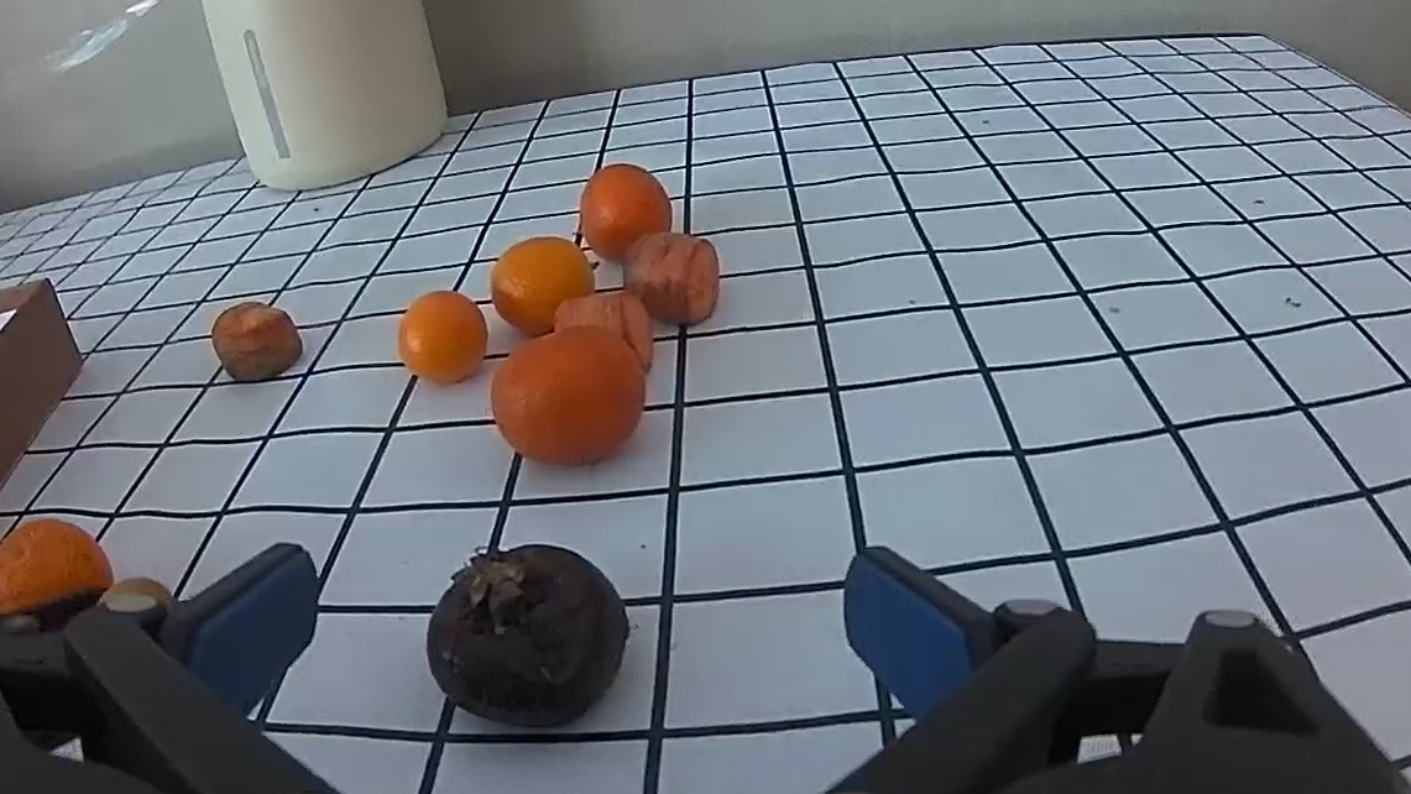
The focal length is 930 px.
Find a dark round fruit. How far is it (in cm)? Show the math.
Pixel: (528, 651)
Edges: (434, 611), (622, 658)
Span in pixels = √((622 - 434)² + (658 - 611)²) = 194 px
Real span ≈ 4.1 cm
Distance from the camera = focal length × real span / span in pixels = 930 × 4.1 / 194 = 19.7 cm
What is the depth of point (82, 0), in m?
0.634
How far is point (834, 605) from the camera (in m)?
0.199
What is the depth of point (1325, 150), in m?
0.341
